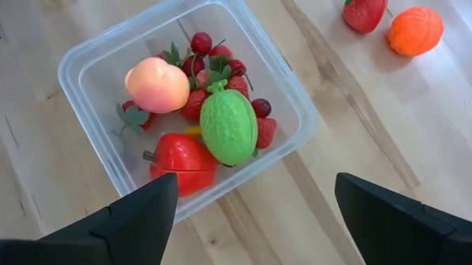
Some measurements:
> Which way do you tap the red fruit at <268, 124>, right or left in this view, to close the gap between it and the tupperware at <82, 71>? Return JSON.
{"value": "left"}
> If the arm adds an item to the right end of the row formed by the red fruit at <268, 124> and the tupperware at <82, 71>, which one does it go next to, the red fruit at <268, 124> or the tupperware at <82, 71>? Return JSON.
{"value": "the red fruit"}
